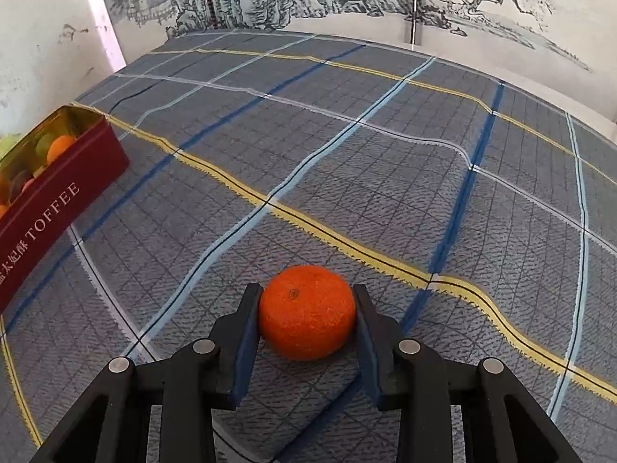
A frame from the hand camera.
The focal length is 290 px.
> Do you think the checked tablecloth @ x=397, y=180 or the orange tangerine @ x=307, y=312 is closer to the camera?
Pretty sure it's the orange tangerine.
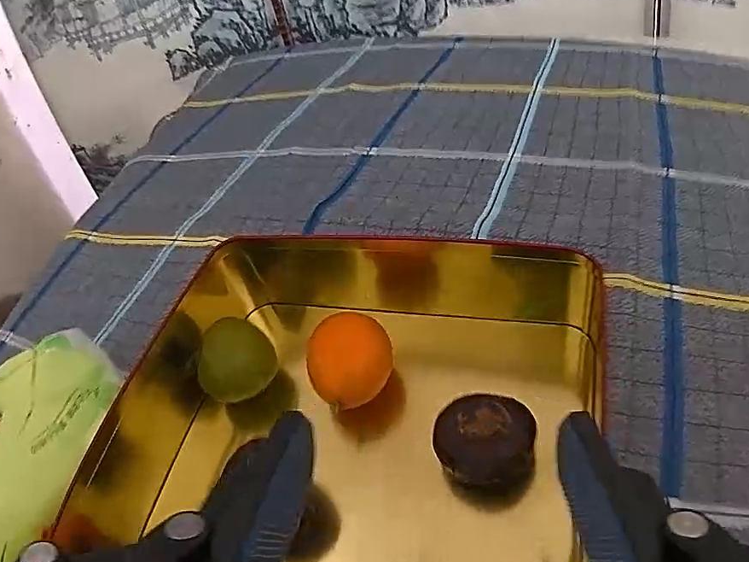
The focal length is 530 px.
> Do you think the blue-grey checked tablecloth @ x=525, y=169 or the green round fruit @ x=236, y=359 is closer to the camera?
Pretty sure it's the green round fruit.
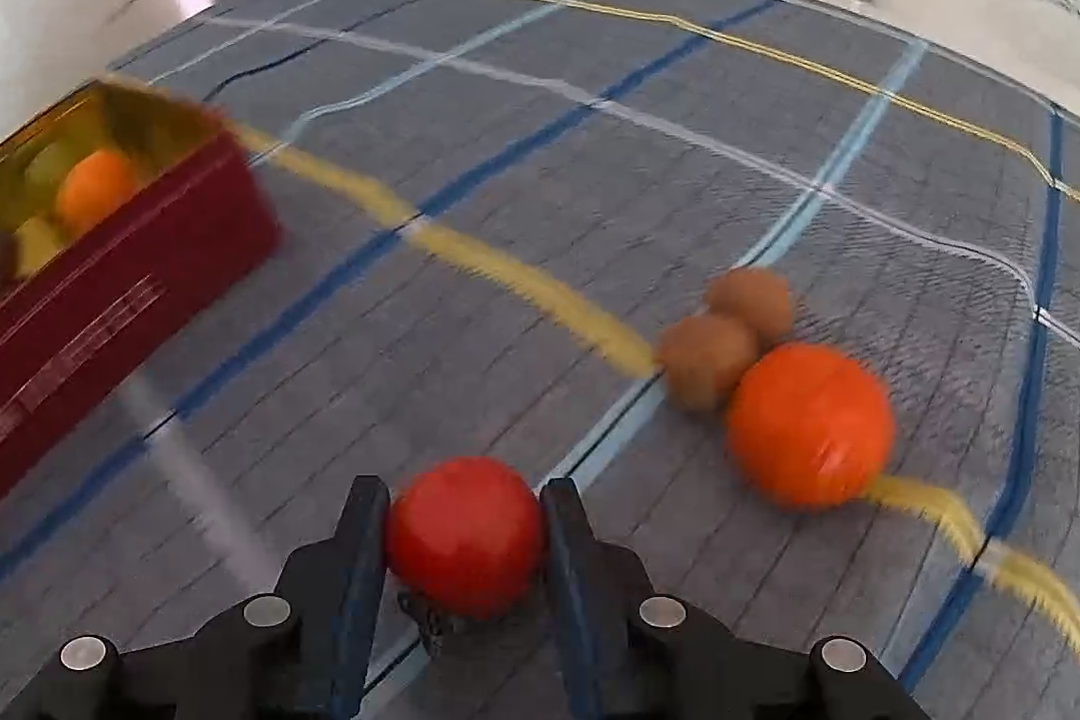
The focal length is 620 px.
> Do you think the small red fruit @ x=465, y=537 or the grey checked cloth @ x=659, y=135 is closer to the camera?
Pretty sure it's the small red fruit.
